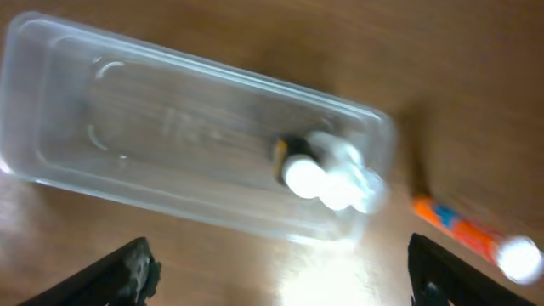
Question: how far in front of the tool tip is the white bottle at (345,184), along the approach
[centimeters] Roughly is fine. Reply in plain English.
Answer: Counting only the direction the gripper points, the white bottle at (345,184) is ahead of the jaw tips by 12 centimeters.

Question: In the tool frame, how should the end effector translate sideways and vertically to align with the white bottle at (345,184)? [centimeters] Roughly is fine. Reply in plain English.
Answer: In the end effector's frame, pointing the fingers straight at the white bottle at (345,184) calls for a shift of 6 centimeters to the right and 5 centimeters down.

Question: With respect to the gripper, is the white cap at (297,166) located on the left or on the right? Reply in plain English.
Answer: With respect to the fingers, the white cap at (297,166) is located on the right.

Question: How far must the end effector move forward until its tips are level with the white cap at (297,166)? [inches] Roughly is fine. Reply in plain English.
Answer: In the pointing direction, the distance still to close between the jaws and the white cap at (297,166) is 5 inches.

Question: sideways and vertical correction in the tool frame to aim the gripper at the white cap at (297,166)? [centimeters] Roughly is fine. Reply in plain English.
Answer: In the gripper's frame, pointing the fingers straight at the white cap at (297,166) calls for a shift of 2 centimeters to the right and 3 centimeters down.

